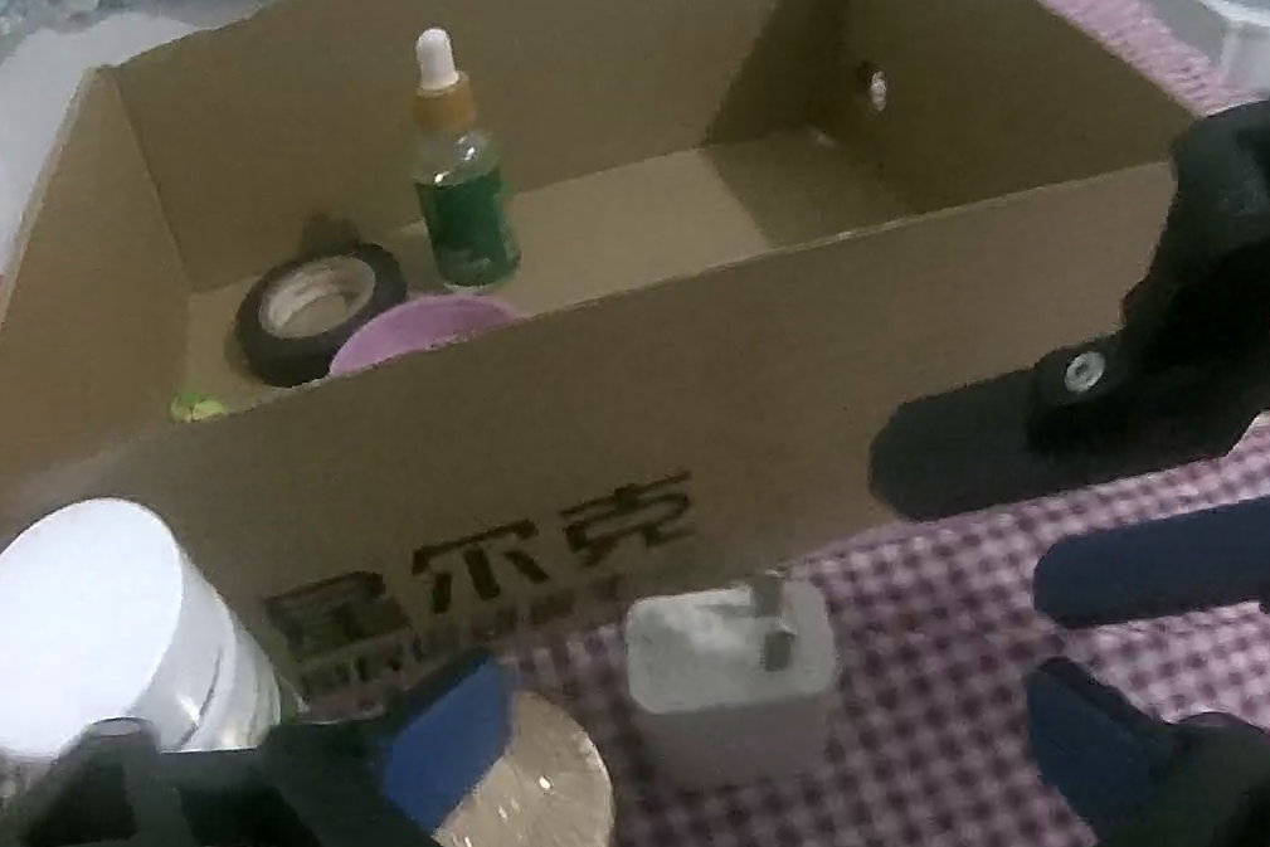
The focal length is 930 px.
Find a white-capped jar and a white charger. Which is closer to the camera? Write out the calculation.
White-capped jar: at (87, 626), depth ≈ 11.4 cm
White charger: at (735, 689), depth ≈ 17.3 cm
Comparison: 11.4 < 17.3
Answer: white-capped jar
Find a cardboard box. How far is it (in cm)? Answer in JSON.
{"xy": [540, 475], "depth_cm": 18.0}
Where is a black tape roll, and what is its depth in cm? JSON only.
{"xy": [320, 311], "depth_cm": 29.8}
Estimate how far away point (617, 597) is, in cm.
22.4
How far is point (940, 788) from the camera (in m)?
0.204
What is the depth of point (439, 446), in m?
0.163
